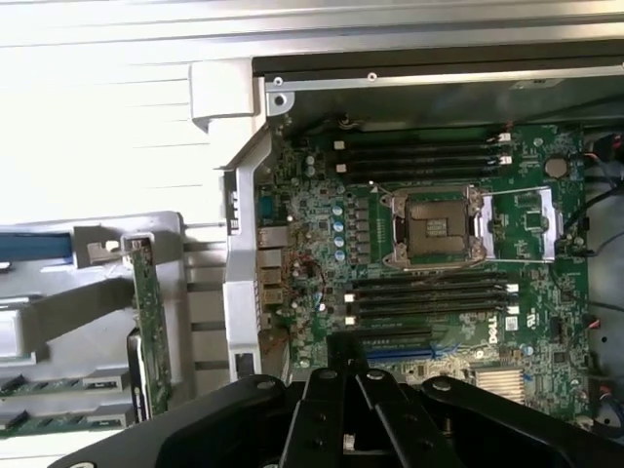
Report the depth value at pixel column 365, row 15. I need it in centimeters. Answer: about 36.7 cm
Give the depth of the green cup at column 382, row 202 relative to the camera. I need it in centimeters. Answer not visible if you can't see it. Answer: not visible
Checking: how far is pixel column 418, row 248 from my camera right now, in centimeters? Answer: about 35.9 cm
Locate the motherboard and estimate the distance from the camera (centimeters). Answer not visible if you can't see it. Answer: column 429, row 244, 35.8 cm
